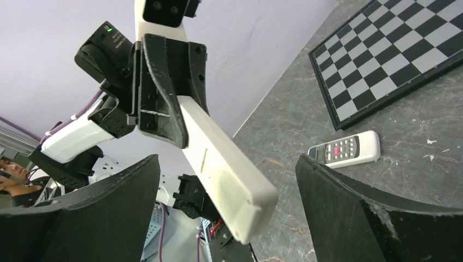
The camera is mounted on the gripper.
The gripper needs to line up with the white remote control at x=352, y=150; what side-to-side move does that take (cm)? Best guess: 21 centimeters right.
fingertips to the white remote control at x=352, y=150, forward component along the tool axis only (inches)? I'd say 6 inches.
